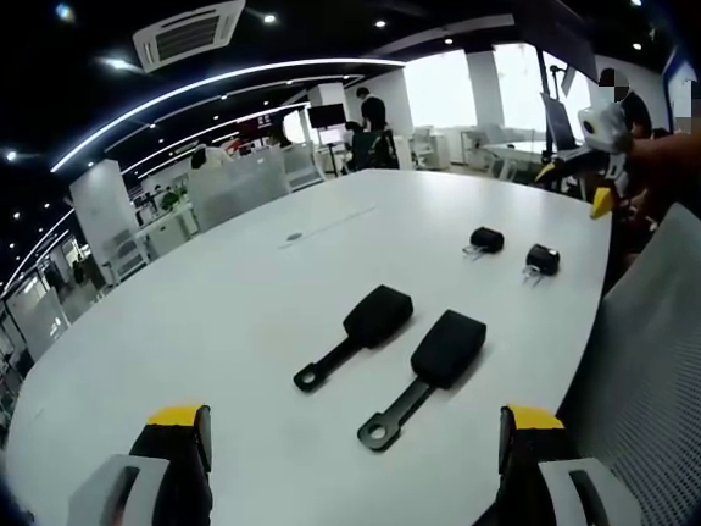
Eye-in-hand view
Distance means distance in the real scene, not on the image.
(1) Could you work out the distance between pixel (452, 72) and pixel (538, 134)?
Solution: 193.4 centimetres.
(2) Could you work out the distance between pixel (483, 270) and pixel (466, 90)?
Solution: 479.7 centimetres.
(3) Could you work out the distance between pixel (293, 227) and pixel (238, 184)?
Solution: 59.8 centimetres.
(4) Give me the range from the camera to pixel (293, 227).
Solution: 70.5 centimetres.
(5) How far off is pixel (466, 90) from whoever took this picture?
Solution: 352.2 centimetres.
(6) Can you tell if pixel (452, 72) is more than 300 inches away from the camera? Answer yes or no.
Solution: No.
